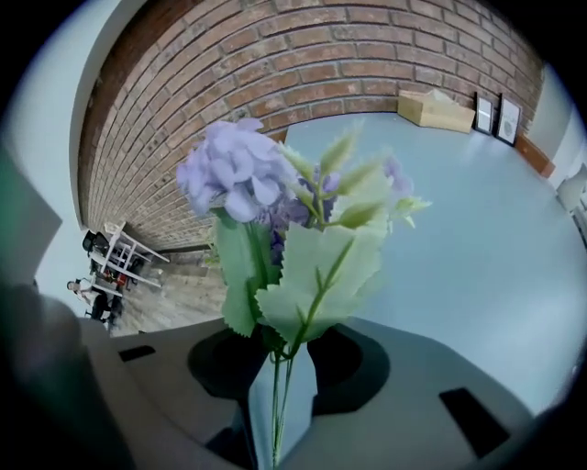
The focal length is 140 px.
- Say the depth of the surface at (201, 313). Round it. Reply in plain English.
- Around 102 cm.
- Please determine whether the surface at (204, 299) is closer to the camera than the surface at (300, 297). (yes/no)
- No
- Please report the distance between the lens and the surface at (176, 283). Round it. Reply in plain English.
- Roughly 128 cm from the viewpoint.
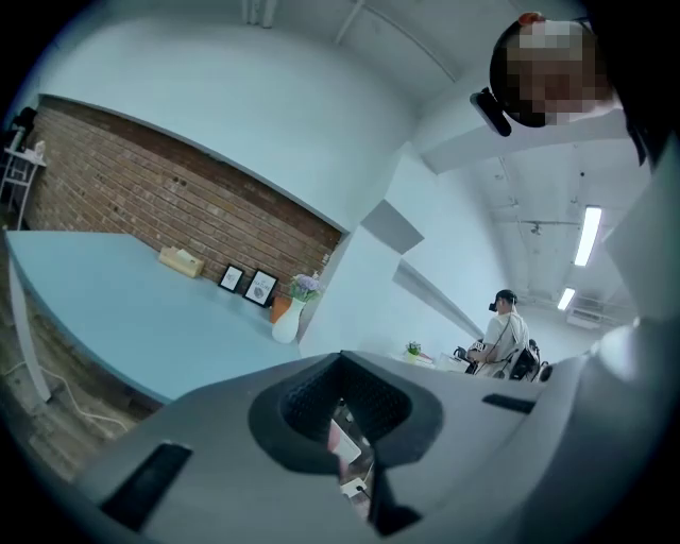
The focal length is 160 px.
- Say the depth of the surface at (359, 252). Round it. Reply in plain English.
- Around 98 cm.
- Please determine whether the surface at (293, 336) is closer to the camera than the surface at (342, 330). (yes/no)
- Yes
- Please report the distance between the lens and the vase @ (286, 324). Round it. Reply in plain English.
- Roughly 64 cm from the viewpoint.
